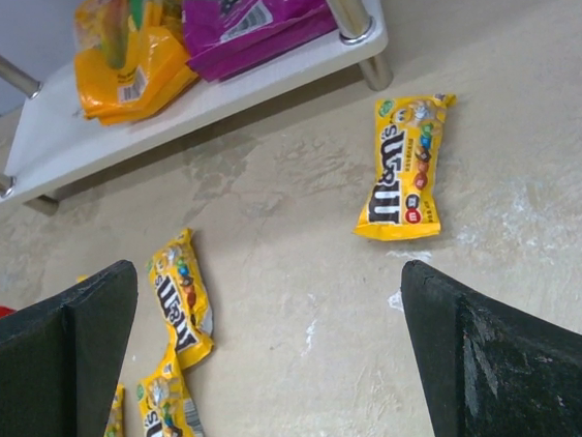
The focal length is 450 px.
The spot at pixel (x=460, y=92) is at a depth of 373 millimetres.
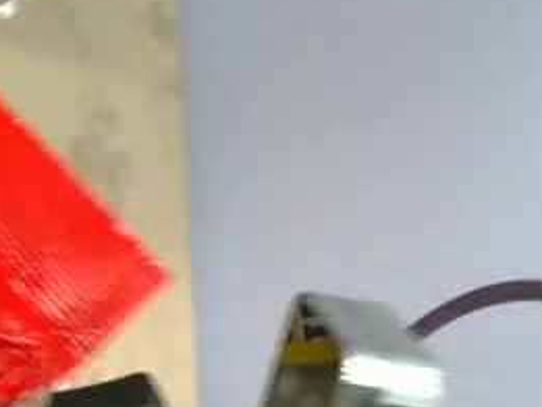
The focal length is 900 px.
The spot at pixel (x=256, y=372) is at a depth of 775 millimetres.
